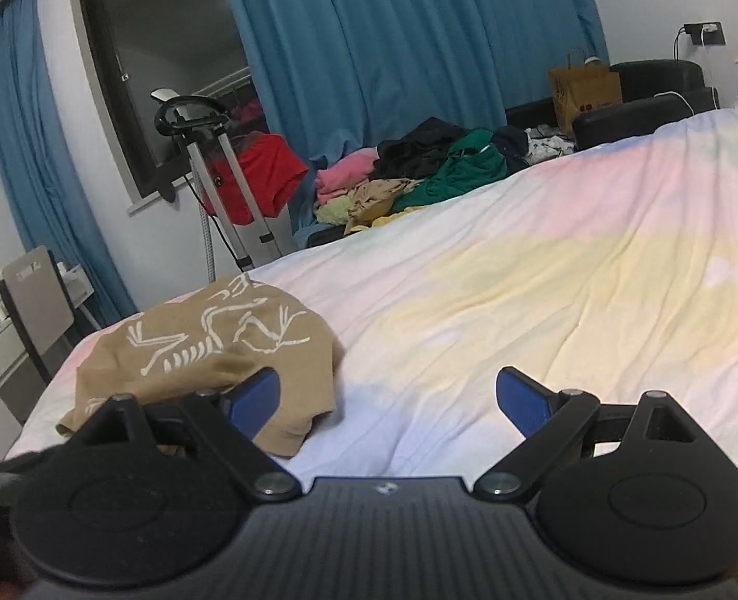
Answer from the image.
The distance between the camera and the blue curtains located at column 409, row 37 comes out to 125.9 cm.
Given point column 360, row 245 and point column 658, row 321, the farther one from the lens is point column 360, row 245.
Measured in 3D, the distance from point column 658, row 321 to the blue curtains located at column 409, row 37 is 147.3 cm.
